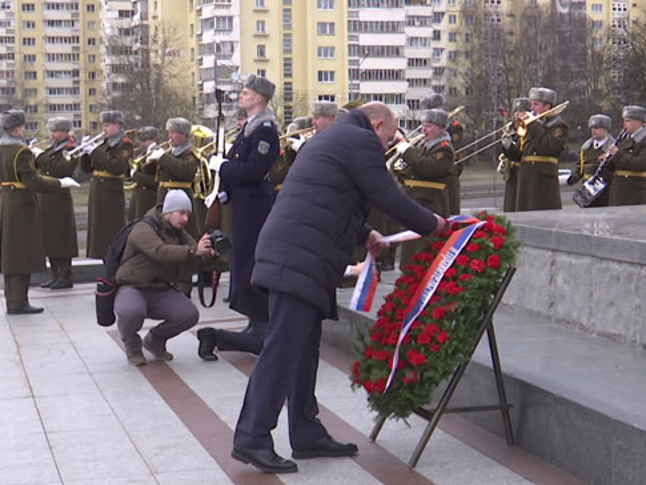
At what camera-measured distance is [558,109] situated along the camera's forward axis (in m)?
15.2

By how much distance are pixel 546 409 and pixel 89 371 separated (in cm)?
436

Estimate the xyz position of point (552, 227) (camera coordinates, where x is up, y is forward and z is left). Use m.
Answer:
(0.11, 9.42, -1.72)

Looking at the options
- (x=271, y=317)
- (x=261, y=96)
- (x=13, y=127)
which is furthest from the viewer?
(x=13, y=127)

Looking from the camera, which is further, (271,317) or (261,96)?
(261,96)

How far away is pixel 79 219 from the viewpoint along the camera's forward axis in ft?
163

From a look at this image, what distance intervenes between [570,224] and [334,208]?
3756mm

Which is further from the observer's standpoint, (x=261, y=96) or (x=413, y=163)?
(x=413, y=163)

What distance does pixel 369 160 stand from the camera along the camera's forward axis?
634 cm

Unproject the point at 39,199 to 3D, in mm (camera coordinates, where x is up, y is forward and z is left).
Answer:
(541, 15791, 3545)

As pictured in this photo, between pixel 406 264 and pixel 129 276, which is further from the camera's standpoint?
pixel 129 276

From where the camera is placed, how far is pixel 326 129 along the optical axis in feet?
21.4

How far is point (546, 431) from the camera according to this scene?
650 cm

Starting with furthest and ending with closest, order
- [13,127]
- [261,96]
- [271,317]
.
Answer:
[13,127], [261,96], [271,317]

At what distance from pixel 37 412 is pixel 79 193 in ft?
178

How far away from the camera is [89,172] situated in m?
15.9

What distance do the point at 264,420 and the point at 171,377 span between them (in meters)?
2.90

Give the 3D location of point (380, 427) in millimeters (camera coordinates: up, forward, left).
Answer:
(-1030, 7015, -320)

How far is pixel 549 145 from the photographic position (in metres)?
15.1

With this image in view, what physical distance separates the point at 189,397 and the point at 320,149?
277 centimetres

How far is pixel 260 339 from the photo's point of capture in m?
9.76

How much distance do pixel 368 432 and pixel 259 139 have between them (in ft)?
8.56

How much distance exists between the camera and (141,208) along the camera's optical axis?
16.0m
